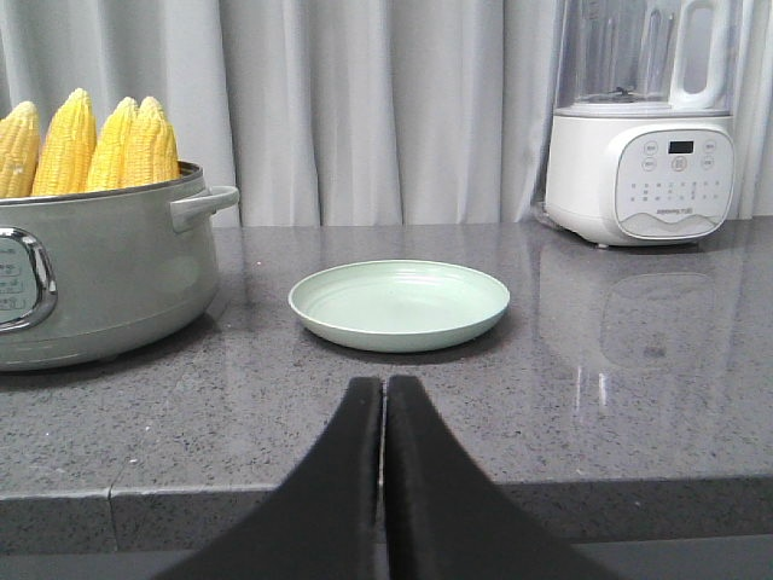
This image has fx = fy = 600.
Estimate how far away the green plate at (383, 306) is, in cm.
52.2
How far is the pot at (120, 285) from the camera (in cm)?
45.2
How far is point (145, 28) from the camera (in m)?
0.847
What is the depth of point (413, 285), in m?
0.610
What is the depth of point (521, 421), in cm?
38.5
